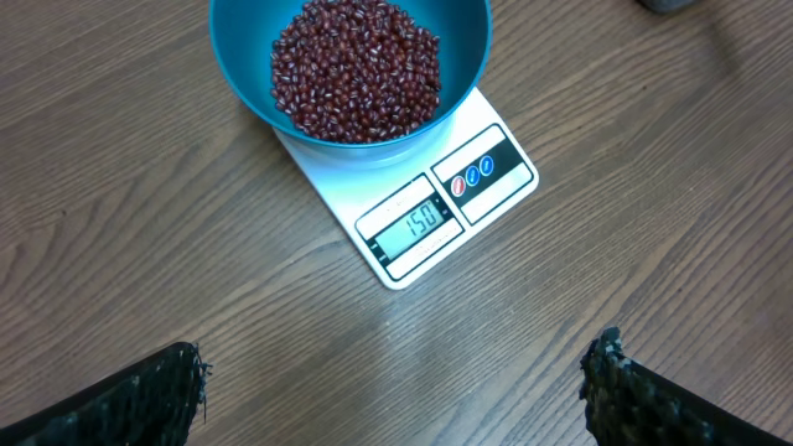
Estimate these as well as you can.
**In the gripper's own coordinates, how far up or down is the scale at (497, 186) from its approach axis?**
4.0 centimeters down.

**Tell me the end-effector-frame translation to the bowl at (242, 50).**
9.9 centimeters to the left, 6.0 centimeters up, 20.7 centimeters forward.

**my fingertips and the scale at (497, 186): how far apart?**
24.2 centimeters.

